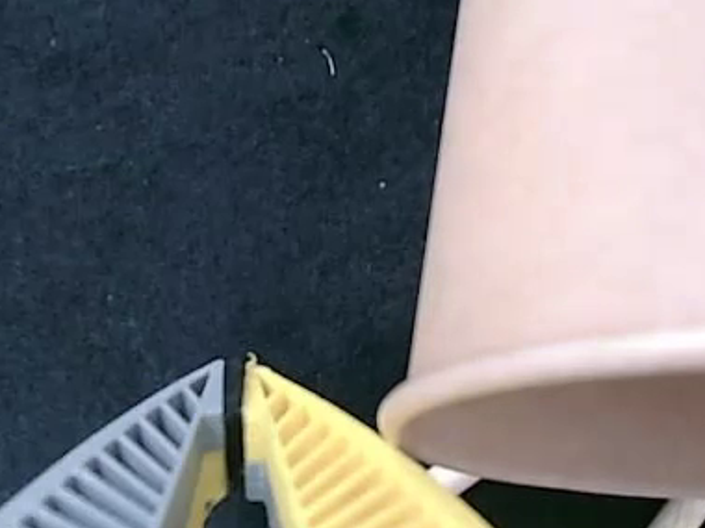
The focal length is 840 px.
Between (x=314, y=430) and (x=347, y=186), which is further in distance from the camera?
(x=347, y=186)

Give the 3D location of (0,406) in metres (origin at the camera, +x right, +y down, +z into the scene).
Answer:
(-0.058, 0.023, 0.135)

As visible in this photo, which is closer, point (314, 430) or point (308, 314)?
point (314, 430)

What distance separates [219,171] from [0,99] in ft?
0.129

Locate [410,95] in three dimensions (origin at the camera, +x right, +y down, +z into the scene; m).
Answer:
(0.010, -0.028, 0.142)

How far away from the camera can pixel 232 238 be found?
139mm

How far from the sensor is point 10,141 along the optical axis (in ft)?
0.453

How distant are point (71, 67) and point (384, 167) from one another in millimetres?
56

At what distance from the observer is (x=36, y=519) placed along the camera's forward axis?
3.57 inches

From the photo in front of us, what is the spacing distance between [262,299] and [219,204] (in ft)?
0.057

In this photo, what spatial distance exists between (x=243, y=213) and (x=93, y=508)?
0.196ft

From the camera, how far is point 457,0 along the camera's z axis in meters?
0.144

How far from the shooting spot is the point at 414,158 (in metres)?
0.141

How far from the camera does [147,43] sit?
0.140 metres

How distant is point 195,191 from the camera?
0.456ft

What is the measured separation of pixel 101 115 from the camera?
0.139 meters

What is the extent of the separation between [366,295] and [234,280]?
0.072 feet

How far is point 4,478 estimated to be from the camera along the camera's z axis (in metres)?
0.134

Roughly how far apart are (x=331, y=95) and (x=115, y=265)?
46mm

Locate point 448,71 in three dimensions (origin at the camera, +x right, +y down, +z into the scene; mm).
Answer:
(16, -32, 143)

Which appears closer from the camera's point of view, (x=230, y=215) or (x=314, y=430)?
(x=314, y=430)
